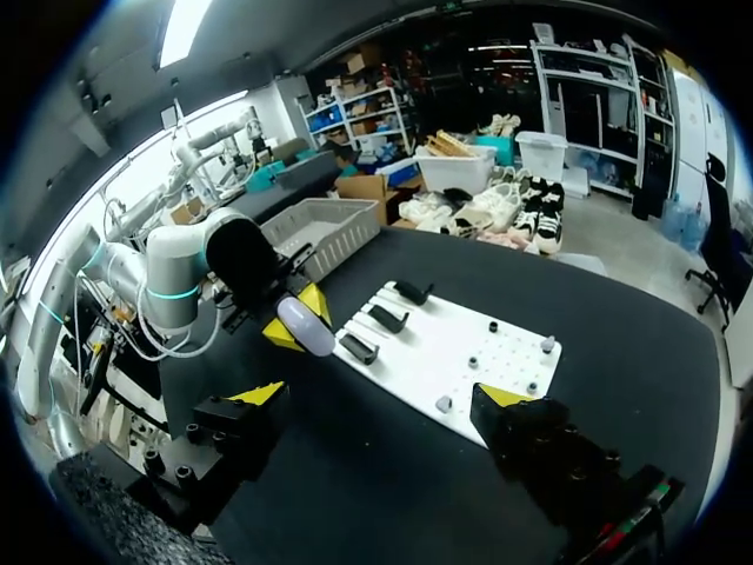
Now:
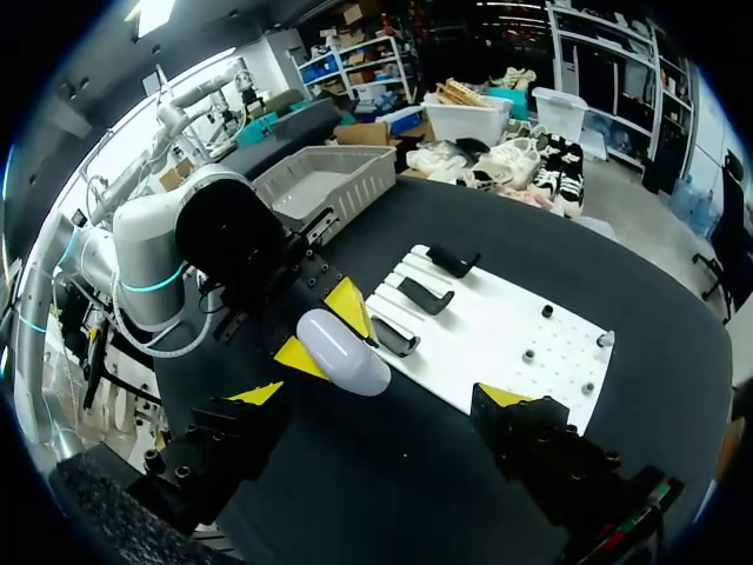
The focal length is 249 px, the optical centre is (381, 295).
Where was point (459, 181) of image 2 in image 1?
[443, 229]
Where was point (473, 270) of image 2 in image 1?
[430, 298]
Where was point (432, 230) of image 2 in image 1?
[404, 269]
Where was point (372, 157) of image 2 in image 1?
[358, 209]
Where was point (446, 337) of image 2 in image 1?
[405, 350]
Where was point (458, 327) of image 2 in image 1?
[415, 342]
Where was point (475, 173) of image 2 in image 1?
[457, 221]
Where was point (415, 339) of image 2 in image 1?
[377, 349]
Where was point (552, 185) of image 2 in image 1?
[530, 225]
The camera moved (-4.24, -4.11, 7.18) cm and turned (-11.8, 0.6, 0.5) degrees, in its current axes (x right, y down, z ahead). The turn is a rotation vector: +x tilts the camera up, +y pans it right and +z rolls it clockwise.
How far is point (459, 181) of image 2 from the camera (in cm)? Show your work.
Same point in image 1: (443, 229)
Lens distortion: too large to triangulate
Depth by eye ≈ 72.0 cm
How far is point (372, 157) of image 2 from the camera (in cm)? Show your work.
Same point in image 1: (358, 209)
Lens distortion: too large to triangulate
Depth by eye ≈ 47.3 cm
